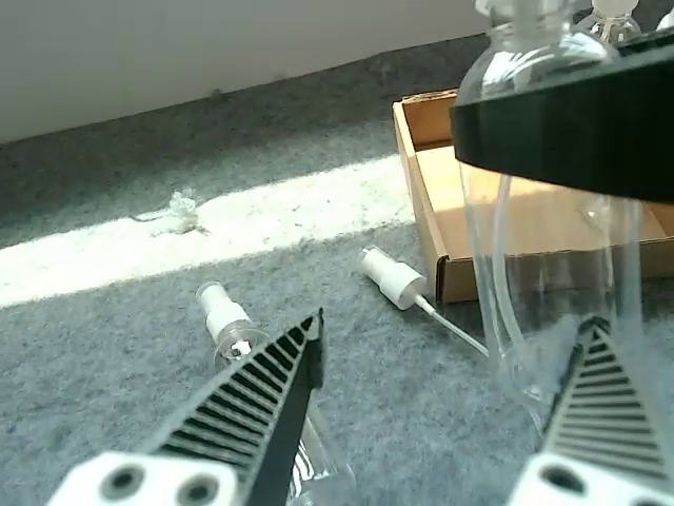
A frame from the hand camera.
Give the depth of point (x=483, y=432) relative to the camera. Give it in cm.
22.9 centimetres
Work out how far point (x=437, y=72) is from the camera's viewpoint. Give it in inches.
17.2 inches
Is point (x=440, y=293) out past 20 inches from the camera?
no
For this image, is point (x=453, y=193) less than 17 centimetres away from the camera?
no
